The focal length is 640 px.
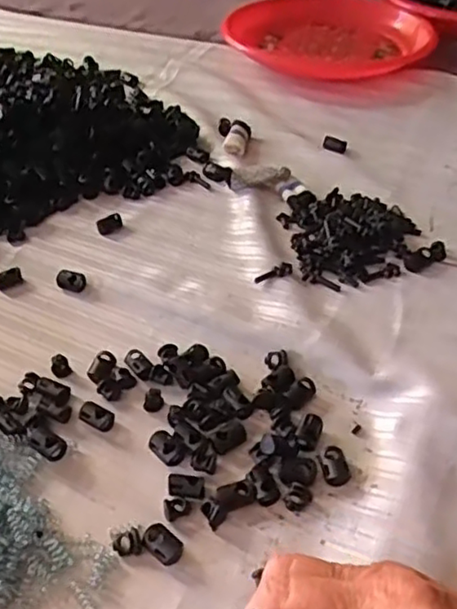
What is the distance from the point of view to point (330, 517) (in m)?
0.32

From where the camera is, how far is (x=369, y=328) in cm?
40.9

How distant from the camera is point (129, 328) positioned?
426 mm

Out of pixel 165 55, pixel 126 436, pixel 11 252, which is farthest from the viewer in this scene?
pixel 165 55

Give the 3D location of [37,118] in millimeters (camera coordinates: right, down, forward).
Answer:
(-164, -160, 543)

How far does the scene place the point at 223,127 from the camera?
0.58m

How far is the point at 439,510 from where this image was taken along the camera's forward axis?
0.32 metres

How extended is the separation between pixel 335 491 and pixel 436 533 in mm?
52

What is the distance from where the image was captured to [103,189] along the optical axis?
0.53 meters

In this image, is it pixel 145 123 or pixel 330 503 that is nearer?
pixel 330 503

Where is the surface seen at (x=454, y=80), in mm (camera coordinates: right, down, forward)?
(196, -195, 582)

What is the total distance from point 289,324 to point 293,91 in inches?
12.26

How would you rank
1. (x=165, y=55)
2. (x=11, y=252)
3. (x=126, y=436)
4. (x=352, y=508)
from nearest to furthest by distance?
1. (x=352, y=508)
2. (x=126, y=436)
3. (x=11, y=252)
4. (x=165, y=55)

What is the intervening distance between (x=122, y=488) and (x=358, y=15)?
22.18 inches

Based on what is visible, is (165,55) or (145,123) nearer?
(145,123)

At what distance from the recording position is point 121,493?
333 mm

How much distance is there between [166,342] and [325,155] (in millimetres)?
236

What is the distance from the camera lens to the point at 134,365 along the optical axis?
392mm

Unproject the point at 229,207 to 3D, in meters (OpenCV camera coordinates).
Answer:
(0.000, -0.076, 0.509)

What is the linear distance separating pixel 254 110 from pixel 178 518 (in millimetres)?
416

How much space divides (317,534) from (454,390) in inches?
4.51

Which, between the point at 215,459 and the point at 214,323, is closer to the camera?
the point at 215,459

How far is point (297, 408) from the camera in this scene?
1.225ft
